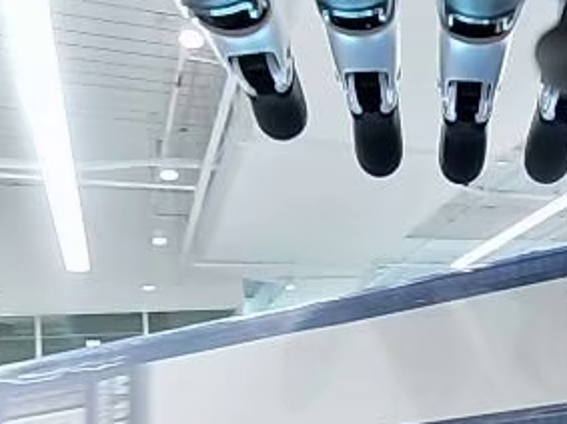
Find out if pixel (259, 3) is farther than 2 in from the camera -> Yes.
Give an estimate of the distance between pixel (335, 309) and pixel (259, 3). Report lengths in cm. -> 5.6 cm.
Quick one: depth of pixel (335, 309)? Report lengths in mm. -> 120 mm.
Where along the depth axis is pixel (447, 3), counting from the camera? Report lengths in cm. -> 12.3 cm.
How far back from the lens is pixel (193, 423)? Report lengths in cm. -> 12.5 cm.
